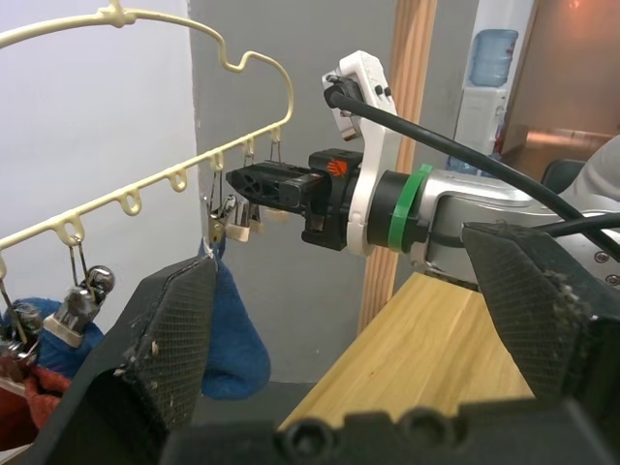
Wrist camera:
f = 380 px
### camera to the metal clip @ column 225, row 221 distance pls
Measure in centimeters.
Approximately 24 cm.

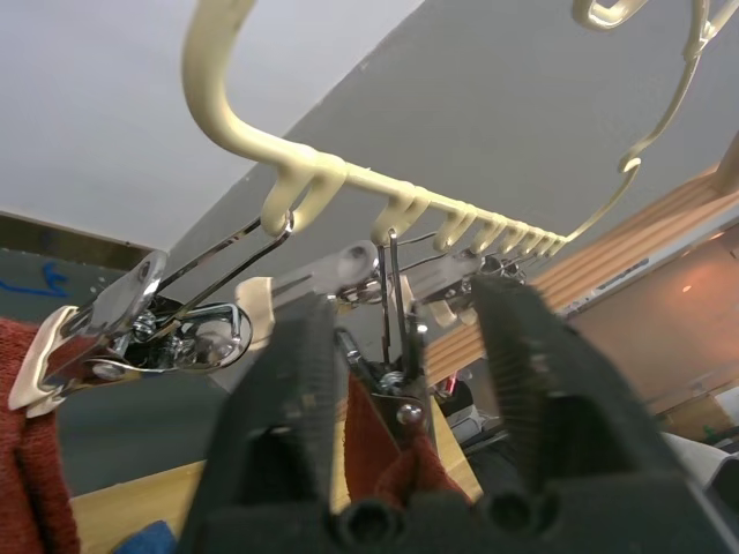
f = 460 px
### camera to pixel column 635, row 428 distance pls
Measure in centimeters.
Approximately 6 cm.

